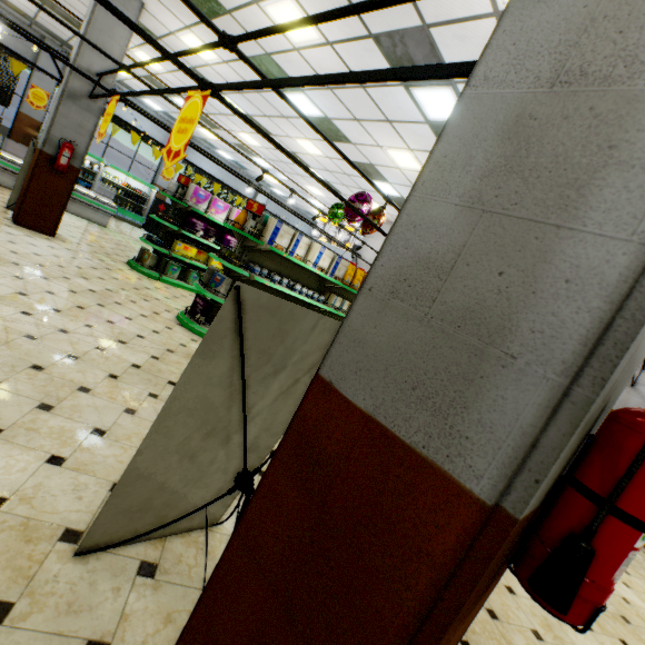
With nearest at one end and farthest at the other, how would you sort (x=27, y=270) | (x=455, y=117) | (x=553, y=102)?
(x=553, y=102) → (x=455, y=117) → (x=27, y=270)

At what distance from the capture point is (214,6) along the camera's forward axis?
19.9ft

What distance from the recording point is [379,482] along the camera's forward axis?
0.93 meters

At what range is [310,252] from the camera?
6987mm

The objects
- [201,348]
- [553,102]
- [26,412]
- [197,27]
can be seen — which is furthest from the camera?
[197,27]

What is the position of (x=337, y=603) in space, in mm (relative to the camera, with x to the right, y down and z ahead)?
(40, 746, 921)

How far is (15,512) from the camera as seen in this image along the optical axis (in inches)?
74.1

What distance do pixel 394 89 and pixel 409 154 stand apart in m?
2.02

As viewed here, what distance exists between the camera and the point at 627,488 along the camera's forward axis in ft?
2.67

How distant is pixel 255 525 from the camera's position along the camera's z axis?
1.17 metres

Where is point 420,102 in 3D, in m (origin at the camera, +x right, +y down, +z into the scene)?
(1.57, -3.48, 5.74)

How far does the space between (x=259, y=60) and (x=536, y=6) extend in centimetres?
761

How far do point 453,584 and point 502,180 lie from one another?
987 mm

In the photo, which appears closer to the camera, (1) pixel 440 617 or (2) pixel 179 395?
(1) pixel 440 617

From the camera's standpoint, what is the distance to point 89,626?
156 cm

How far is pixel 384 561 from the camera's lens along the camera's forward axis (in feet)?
2.85

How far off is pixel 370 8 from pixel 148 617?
3.45m

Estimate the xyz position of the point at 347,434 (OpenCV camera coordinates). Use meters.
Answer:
(0.07, 0.33, 1.03)

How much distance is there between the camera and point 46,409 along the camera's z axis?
8.91ft

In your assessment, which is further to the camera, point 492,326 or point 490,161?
point 490,161

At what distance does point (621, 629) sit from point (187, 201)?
32.8 feet

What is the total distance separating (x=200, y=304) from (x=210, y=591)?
5578 millimetres

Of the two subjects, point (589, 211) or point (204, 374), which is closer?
point (589, 211)
